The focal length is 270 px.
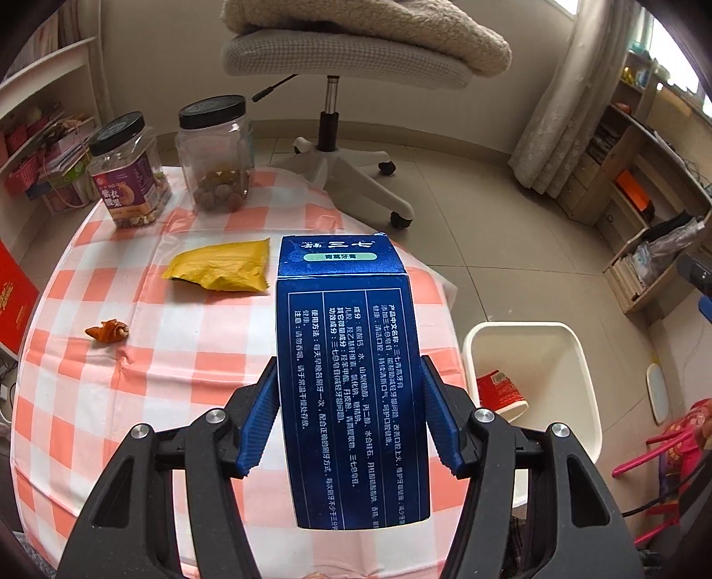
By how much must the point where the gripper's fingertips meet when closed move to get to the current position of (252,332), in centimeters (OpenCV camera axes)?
(-10.1, 0.4, 13.6)

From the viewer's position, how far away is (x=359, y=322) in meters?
0.105

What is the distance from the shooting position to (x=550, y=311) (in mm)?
695

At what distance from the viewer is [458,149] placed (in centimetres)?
117.2

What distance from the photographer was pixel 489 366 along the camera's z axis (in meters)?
0.373

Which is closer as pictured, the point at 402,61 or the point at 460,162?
the point at 402,61

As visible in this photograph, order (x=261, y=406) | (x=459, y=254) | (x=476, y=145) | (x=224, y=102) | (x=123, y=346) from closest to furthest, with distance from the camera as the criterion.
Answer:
(x=261, y=406)
(x=123, y=346)
(x=224, y=102)
(x=459, y=254)
(x=476, y=145)

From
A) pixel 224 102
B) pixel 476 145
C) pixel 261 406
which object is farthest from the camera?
pixel 476 145

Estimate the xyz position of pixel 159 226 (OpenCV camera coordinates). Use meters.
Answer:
(-0.288, -0.104, 0.333)

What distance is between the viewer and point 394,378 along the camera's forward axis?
0.100 metres

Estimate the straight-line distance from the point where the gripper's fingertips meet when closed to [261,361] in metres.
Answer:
0.151

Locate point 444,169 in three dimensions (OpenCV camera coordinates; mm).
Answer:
(416, -554, 1072)

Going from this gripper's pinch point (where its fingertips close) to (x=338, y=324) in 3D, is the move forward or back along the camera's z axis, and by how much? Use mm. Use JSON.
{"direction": "back", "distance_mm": 27}

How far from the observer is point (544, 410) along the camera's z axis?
0.348 metres

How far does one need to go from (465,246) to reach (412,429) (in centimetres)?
79.8

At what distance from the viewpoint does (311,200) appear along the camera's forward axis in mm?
393

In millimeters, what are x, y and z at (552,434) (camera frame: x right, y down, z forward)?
(63, 43, 60)

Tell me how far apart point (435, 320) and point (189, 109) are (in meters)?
0.415

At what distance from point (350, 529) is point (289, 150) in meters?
1.183

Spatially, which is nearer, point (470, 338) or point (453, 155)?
point (470, 338)

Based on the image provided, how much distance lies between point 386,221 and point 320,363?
0.744 m

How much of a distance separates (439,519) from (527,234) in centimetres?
104.5

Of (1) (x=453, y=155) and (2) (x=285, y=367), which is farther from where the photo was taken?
(1) (x=453, y=155)

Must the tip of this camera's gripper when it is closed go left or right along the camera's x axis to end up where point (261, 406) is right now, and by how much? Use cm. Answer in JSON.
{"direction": "left", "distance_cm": 3.0}

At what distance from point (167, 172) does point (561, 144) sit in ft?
4.763

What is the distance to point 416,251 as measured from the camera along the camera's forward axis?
742 millimetres

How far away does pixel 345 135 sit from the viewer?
3.620ft
